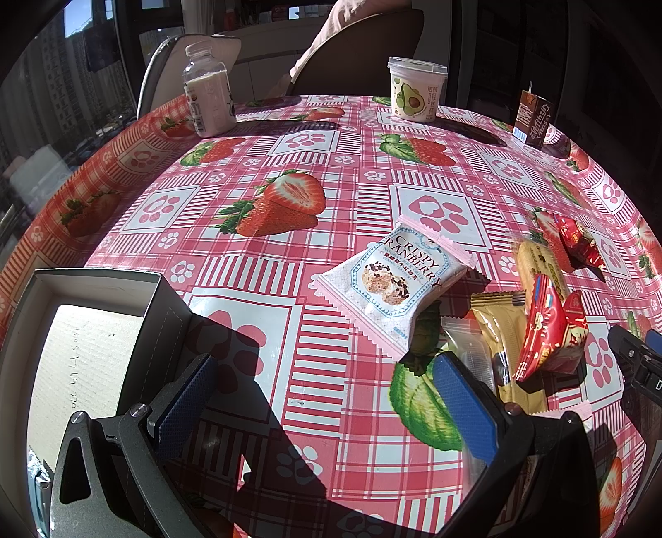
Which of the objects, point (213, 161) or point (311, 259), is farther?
point (213, 161)

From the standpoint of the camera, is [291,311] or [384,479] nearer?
[384,479]

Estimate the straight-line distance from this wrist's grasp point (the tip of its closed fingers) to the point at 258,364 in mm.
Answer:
36

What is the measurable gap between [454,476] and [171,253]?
216mm

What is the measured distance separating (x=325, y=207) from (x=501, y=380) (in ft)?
0.51

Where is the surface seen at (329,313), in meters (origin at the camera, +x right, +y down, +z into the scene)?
(0.002, 0.016, 0.129)

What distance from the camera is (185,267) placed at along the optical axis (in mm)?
150

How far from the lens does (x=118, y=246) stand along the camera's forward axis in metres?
0.17

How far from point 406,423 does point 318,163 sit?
0.22m

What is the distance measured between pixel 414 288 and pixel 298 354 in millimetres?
63

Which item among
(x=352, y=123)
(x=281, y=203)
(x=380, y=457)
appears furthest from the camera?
(x=352, y=123)

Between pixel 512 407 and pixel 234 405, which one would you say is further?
pixel 234 405

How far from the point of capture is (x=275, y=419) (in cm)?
9.8

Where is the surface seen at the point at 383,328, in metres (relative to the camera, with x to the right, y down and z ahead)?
(0.027, 0.022, 0.116)

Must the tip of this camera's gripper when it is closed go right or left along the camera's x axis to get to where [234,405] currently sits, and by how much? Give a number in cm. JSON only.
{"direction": "left", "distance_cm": 4.2}

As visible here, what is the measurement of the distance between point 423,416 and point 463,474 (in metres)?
0.04

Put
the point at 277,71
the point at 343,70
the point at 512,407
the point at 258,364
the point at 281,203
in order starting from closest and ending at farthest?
the point at 512,407
the point at 258,364
the point at 281,203
the point at 343,70
the point at 277,71

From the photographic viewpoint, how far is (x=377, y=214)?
17.3cm

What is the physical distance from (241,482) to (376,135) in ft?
1.09

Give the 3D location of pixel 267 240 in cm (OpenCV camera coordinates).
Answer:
(-3.8, -2.7, 16.1)

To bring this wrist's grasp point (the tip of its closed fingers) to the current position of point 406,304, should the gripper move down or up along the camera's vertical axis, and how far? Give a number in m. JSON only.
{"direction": "up", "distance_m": 0.024}

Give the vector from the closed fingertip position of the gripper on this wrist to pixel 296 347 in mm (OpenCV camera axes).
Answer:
(-14, -4, -12)

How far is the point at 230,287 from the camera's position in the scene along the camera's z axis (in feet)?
0.46

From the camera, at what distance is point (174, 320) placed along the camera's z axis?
0.366 ft

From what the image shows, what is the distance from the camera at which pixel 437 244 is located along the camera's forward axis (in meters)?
0.13

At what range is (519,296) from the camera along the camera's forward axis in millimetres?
112

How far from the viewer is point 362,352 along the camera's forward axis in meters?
0.12
